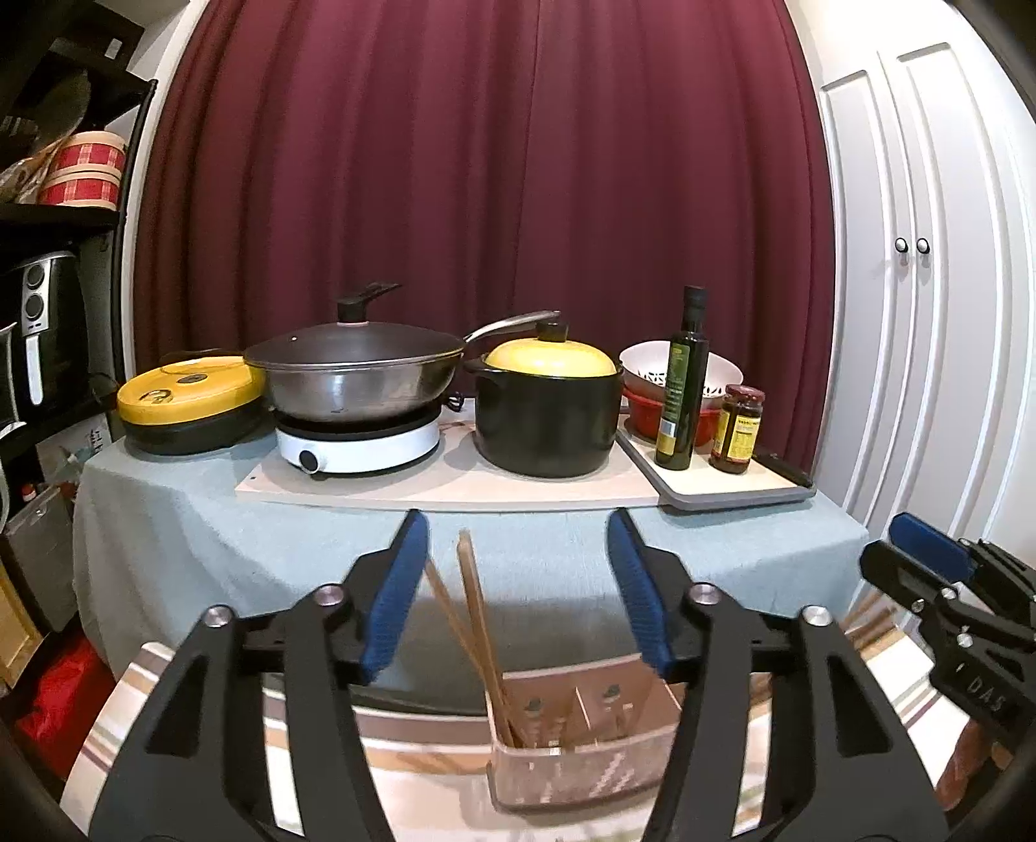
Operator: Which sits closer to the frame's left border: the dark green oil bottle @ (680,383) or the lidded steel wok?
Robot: the lidded steel wok
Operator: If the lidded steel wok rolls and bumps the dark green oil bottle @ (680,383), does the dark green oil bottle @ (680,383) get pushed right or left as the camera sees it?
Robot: right
